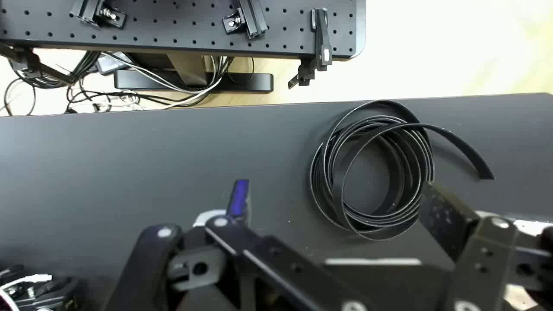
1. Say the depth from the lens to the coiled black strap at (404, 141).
~0.548 m
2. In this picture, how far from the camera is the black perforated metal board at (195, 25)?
~0.549 m
